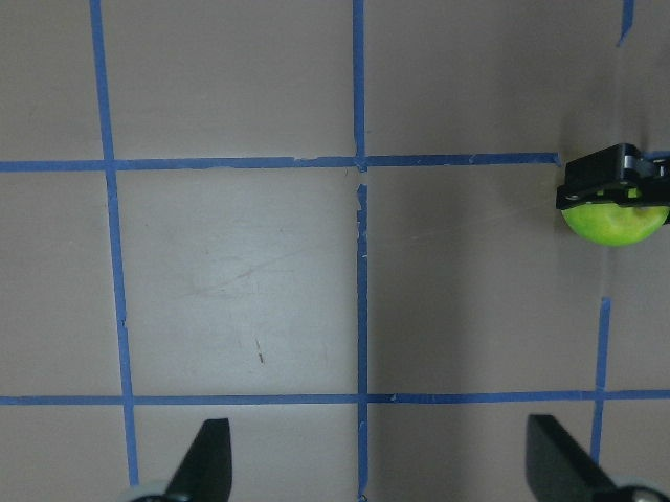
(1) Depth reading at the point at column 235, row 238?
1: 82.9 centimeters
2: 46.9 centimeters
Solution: 2
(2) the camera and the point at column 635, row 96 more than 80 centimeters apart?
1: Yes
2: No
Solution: 2
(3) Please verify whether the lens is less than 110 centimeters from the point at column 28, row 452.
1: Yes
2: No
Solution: 1
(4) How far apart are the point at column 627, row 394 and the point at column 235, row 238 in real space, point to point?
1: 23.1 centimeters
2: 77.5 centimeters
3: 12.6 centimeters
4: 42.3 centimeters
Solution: 4
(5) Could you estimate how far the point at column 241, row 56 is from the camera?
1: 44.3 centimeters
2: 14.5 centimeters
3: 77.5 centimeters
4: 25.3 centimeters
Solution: 1
